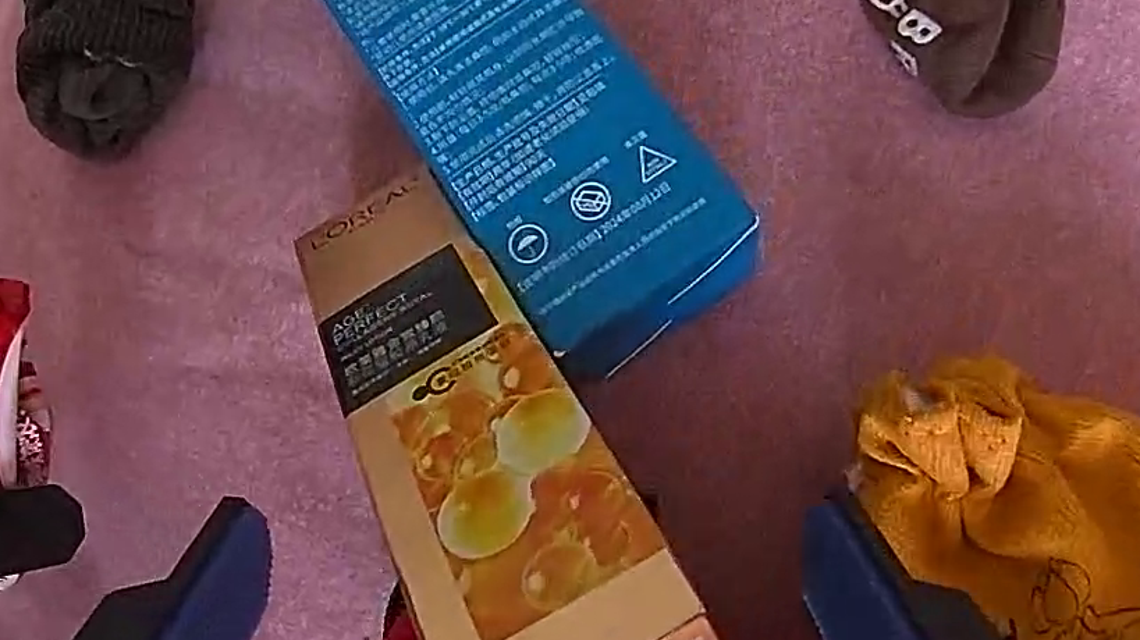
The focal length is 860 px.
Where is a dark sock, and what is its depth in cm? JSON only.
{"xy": [105, 49], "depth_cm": 21.2}
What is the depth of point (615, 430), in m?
0.194
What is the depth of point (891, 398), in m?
0.144
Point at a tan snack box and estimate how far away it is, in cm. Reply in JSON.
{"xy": [570, 639], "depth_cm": 9.9}
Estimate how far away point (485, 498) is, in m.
0.119
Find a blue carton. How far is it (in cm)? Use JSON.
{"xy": [570, 169], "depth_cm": 16.0}
